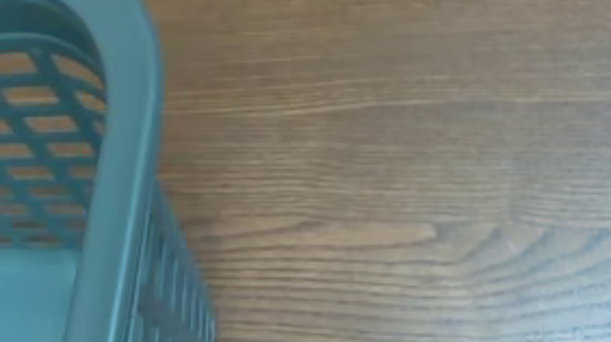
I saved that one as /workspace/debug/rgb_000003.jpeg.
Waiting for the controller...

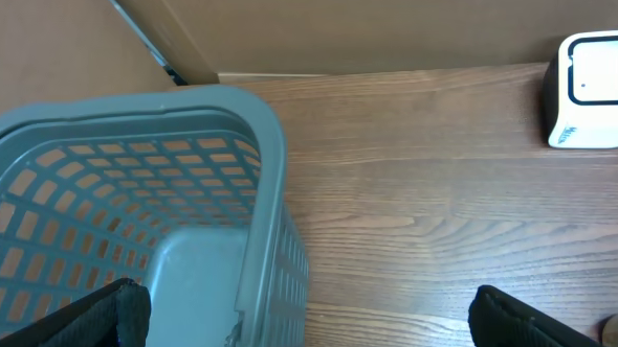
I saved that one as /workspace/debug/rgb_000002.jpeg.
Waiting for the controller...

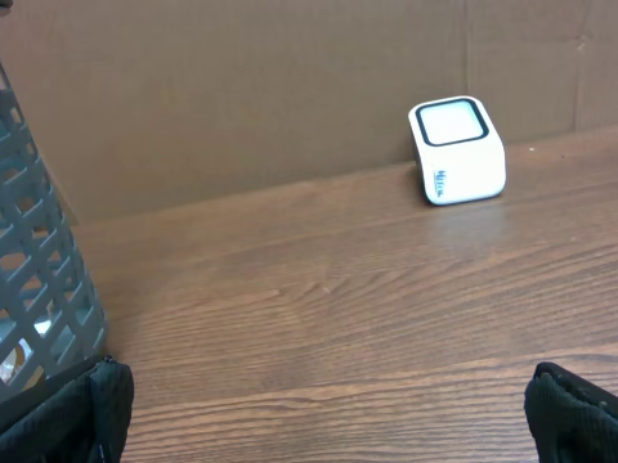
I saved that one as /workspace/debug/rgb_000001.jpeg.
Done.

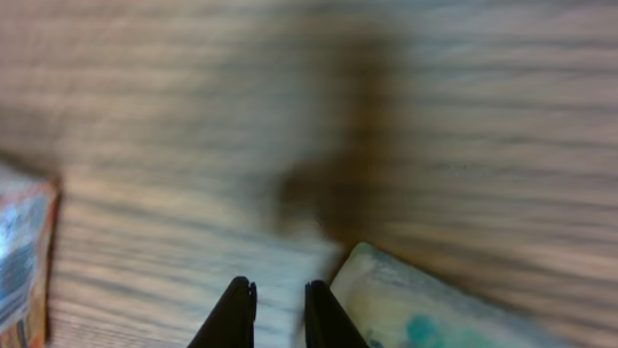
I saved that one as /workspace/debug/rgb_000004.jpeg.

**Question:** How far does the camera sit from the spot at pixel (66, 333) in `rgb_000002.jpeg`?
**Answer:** about 6.6 cm

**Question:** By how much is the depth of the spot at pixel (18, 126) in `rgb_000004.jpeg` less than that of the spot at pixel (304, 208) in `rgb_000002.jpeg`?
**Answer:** 39.0 cm

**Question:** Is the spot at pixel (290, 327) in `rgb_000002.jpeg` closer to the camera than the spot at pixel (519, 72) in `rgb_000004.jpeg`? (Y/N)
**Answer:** N

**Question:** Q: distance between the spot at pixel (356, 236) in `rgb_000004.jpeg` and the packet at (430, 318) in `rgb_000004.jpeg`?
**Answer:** about 3.3 cm

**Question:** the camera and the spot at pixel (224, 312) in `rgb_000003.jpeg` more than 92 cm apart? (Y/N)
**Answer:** N

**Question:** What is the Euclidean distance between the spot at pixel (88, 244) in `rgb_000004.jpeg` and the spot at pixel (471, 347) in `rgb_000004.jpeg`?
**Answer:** about 12.6 cm

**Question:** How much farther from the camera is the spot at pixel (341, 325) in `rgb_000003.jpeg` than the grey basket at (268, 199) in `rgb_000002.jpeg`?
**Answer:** 24.5 cm

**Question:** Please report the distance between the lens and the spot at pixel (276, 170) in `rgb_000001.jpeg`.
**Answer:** about 65.0 cm

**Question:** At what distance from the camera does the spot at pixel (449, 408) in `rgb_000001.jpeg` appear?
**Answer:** about 26.3 cm

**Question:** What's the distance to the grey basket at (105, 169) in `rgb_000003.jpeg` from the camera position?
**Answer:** about 19.2 cm

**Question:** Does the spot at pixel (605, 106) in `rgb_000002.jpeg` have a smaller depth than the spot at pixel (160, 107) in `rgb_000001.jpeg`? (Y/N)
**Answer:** Y

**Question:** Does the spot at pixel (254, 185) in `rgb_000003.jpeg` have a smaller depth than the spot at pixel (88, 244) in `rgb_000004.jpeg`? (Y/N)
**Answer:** N

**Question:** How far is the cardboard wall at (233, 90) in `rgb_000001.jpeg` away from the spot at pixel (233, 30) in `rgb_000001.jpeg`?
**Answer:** about 7.8 cm

